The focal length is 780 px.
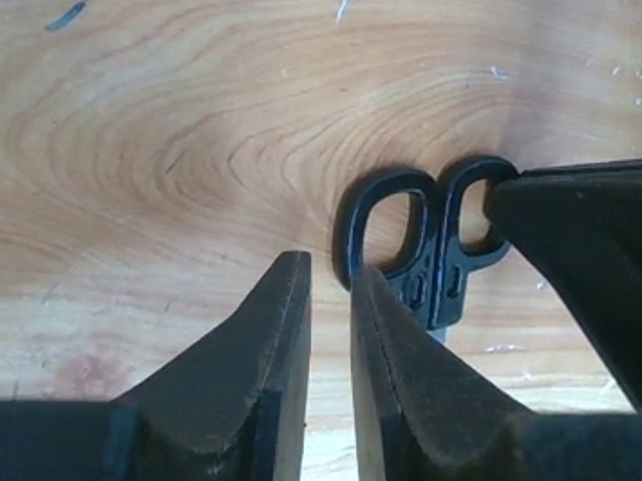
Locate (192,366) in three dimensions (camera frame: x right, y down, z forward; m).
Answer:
(-0.015, 0.014, 0.092)

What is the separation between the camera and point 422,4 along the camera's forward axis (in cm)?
18.2

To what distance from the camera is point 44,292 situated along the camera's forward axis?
0.502 ft

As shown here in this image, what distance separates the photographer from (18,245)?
147 millimetres

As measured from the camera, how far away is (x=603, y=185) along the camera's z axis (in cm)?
18.2

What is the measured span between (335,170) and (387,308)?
0.248ft

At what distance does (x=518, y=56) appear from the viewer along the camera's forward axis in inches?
8.17

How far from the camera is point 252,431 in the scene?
7.2cm

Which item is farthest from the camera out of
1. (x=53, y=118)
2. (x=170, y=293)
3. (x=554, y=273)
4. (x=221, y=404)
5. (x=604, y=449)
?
(x=554, y=273)

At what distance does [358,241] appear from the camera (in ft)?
0.63

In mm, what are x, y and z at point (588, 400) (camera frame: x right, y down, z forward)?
(97, 58, 286)

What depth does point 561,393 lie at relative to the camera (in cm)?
27.5

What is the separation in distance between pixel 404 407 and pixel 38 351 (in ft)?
0.33

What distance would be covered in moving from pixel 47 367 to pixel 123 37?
0.07m

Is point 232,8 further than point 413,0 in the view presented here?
No

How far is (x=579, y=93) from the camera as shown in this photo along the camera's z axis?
8.96 inches

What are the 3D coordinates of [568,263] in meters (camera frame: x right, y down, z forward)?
(0.063, 0.006, 0.200)

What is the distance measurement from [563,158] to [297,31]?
105 millimetres

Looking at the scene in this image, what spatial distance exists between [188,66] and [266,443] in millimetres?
94

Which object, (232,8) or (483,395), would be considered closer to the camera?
(483,395)

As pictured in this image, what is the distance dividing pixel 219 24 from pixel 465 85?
0.07 meters

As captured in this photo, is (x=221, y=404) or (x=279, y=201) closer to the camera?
(x=221, y=404)

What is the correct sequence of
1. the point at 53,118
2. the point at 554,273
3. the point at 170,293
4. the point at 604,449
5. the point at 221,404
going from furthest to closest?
the point at 554,273, the point at 170,293, the point at 53,118, the point at 221,404, the point at 604,449
